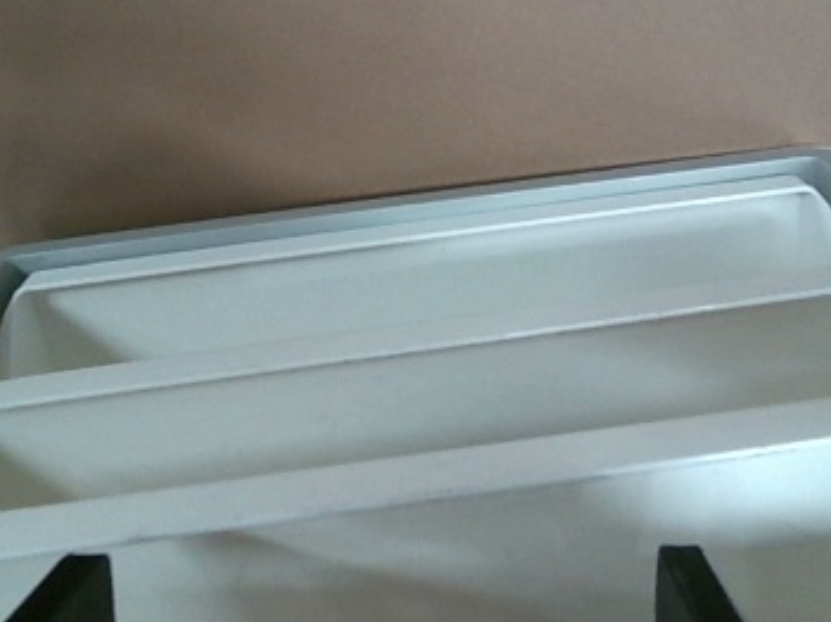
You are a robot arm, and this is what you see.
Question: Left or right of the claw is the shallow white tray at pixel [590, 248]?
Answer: right

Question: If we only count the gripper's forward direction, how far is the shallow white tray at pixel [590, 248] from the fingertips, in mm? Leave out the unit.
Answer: 129

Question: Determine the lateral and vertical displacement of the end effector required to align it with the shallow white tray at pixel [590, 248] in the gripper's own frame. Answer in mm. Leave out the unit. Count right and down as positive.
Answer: 55, -44

